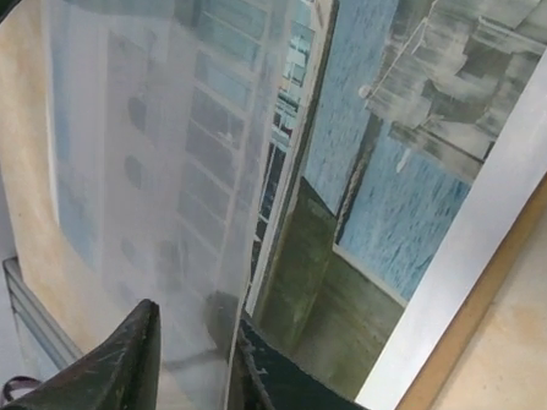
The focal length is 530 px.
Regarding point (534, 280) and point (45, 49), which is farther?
point (45, 49)

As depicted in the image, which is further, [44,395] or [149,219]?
[149,219]

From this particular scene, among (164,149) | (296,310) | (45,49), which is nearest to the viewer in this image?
(296,310)

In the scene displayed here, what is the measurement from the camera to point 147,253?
0.992 ft

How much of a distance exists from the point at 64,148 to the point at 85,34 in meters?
0.097

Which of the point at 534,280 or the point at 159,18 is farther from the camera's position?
the point at 159,18

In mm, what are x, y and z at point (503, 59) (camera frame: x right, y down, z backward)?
(54, -35, -137)

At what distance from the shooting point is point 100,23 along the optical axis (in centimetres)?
27.1

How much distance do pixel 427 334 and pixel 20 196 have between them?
16.84 inches

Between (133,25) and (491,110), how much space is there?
17.3cm

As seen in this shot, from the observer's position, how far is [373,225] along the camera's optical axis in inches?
7.02

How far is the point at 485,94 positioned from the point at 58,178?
0.321 meters

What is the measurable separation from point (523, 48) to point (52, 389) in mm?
126

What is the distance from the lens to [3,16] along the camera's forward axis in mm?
289

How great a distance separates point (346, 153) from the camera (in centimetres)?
17.8

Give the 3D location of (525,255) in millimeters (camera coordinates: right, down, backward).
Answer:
(65, 13, -148)

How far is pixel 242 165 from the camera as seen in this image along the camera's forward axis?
218mm

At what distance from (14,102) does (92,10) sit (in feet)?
0.612

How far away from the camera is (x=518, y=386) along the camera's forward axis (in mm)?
159

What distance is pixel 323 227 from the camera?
0.639ft

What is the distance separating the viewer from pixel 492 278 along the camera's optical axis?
15.5cm

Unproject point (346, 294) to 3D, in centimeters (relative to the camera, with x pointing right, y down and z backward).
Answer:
(2.6, 3.3, -19.5)

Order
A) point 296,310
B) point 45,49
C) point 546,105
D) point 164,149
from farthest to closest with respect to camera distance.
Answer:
point 45,49, point 164,149, point 296,310, point 546,105
